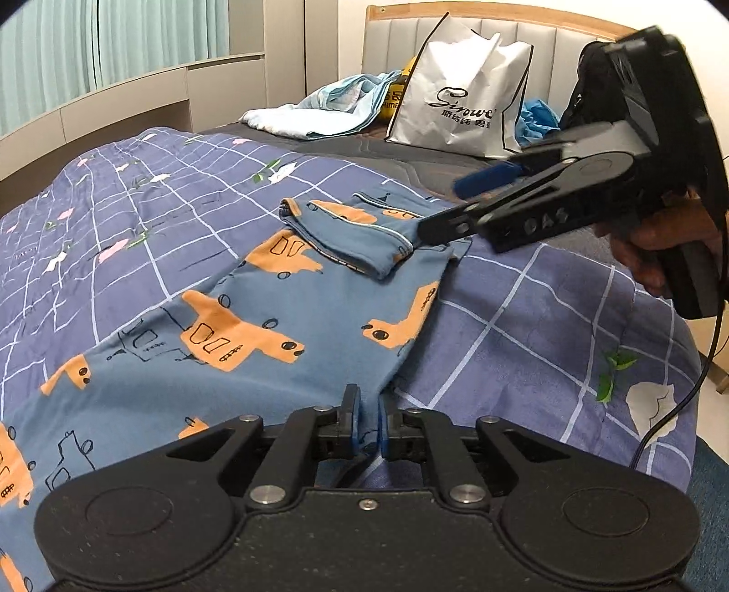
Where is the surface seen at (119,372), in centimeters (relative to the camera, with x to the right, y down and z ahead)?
(-14.9, 3.4, 16.1)

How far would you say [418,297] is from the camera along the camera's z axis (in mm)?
212

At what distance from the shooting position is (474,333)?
0.197 m

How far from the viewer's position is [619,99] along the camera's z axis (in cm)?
53.8

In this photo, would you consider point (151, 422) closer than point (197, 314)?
Yes

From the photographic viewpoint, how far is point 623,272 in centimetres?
23.1

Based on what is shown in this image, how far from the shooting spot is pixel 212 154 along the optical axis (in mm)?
533

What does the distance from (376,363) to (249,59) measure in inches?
80.74

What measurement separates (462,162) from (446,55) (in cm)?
26.4

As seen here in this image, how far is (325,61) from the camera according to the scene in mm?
1734

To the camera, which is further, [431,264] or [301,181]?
[301,181]

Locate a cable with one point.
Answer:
(692, 393)

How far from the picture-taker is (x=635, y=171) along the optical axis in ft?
0.360

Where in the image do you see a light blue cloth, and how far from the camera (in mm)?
[328, 109], 974 mm

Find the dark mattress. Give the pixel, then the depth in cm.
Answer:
(392, 155), 65.9 cm

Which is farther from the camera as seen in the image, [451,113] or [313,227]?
[451,113]

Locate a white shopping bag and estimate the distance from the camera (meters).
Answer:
(460,105), 0.597 meters

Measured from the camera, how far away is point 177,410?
6.00 inches

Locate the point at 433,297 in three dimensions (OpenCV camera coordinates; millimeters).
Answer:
(39, -11, 208)

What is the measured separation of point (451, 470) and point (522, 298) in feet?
0.592

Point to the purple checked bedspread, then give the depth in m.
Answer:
(137, 205), 0.387 m

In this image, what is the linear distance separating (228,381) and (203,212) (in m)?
0.272
